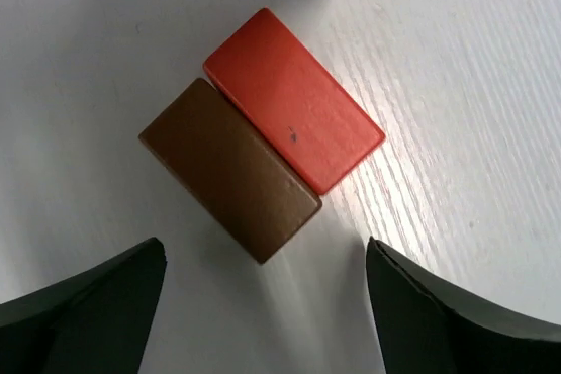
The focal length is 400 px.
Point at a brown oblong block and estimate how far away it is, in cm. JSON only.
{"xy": [207, 146], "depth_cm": 13.0}
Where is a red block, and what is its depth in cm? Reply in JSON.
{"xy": [286, 93], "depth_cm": 12.9}
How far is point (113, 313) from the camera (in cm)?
10.7
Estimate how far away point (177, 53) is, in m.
0.159
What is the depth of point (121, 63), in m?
0.159
